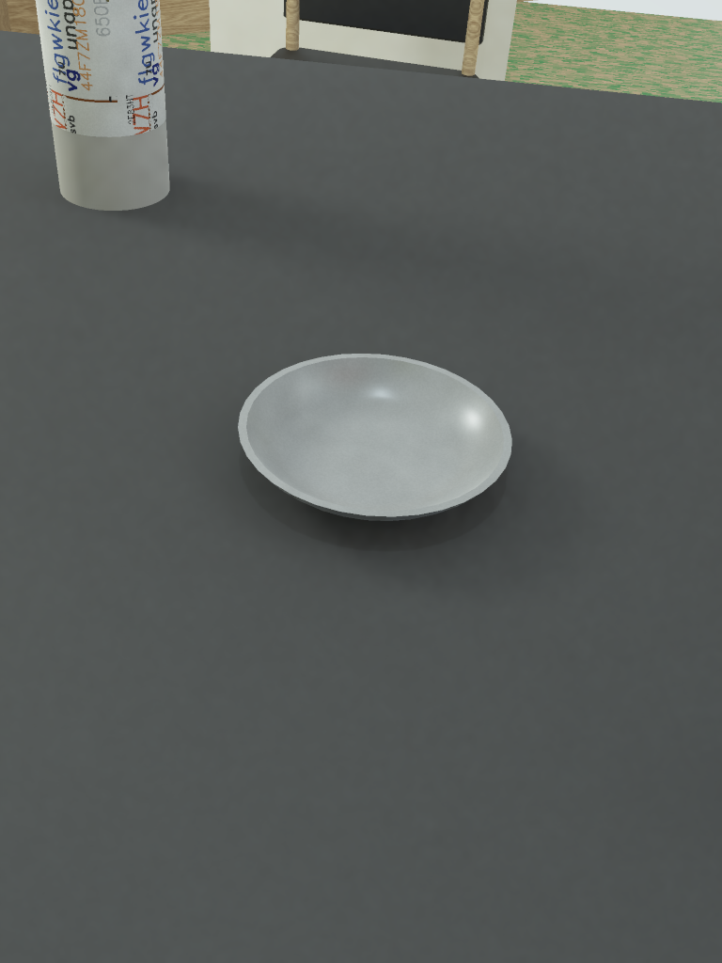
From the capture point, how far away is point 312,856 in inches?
10.01

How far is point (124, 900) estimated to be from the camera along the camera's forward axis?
24.2 cm

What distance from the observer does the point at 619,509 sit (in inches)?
14.58

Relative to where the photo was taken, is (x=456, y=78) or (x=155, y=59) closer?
(x=155, y=59)

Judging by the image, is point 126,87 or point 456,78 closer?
point 126,87

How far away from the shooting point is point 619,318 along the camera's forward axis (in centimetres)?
48.3

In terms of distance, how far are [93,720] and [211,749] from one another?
0.115ft

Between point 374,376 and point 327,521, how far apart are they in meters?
0.079

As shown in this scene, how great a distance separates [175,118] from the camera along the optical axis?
0.650m

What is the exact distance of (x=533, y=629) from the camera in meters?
0.320

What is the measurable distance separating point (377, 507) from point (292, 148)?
0.349 meters

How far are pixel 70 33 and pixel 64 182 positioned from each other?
0.268 feet

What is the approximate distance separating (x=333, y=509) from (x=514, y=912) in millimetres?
137

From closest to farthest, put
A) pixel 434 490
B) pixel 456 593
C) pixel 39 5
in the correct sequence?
1. pixel 456 593
2. pixel 434 490
3. pixel 39 5

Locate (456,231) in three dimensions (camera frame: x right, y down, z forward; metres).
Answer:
(0.052, -0.136, 0.546)

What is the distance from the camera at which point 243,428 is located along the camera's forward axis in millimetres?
363

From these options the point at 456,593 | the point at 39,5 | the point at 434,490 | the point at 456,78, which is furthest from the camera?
the point at 456,78

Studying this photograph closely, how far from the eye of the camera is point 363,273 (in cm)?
50.1

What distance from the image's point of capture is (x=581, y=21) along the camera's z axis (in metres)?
4.238

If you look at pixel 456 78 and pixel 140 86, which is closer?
pixel 140 86

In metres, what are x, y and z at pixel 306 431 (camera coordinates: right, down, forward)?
(-0.021, -0.019, 0.388)

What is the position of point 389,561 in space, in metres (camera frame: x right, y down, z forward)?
(0.010, 0.027, 0.340)

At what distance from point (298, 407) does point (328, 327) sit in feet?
0.256
